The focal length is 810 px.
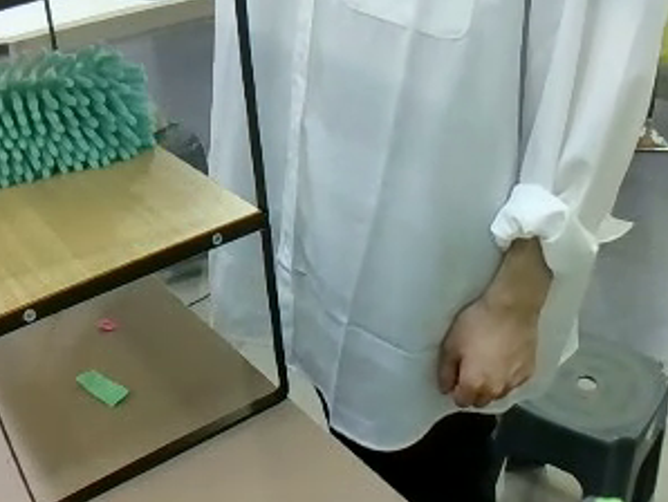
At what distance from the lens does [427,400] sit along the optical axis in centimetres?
77.8

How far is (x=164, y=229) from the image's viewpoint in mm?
517

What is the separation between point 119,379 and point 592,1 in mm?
473

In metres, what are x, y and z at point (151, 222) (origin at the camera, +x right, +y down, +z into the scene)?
(-0.121, -0.019, 0.526)

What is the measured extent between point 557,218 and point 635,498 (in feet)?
2.957

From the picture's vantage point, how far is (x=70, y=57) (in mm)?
617

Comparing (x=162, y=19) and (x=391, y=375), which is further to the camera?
(x=162, y=19)

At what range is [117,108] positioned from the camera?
0.624m

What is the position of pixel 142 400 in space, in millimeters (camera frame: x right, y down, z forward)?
(-152, 117, 618)

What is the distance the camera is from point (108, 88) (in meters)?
0.619

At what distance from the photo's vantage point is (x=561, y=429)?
3.964ft

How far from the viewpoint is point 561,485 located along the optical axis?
4.847 feet

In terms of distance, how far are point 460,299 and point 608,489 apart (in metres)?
0.675

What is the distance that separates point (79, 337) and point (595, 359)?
94.1 centimetres

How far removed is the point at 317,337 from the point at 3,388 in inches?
12.64

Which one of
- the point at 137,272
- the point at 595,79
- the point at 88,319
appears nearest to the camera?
the point at 137,272

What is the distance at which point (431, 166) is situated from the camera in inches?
25.99

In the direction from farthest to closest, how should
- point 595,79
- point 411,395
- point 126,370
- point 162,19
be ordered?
point 162,19 > point 411,395 > point 126,370 > point 595,79

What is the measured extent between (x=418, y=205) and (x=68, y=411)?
0.334 metres

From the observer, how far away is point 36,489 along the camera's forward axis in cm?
53.5

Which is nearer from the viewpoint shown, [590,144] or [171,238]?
[171,238]

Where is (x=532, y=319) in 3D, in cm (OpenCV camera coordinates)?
(16.8, 5.7, 66.7)

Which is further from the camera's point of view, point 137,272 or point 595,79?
point 595,79
